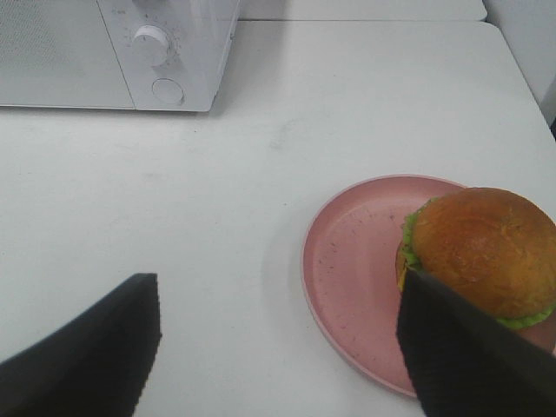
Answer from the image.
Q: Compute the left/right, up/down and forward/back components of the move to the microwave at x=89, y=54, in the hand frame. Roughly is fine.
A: Left: 20 cm, up: 4 cm and forward: 40 cm
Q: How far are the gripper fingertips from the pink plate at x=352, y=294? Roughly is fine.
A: Approx. 28 cm
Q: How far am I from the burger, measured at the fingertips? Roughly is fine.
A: Approx. 22 cm
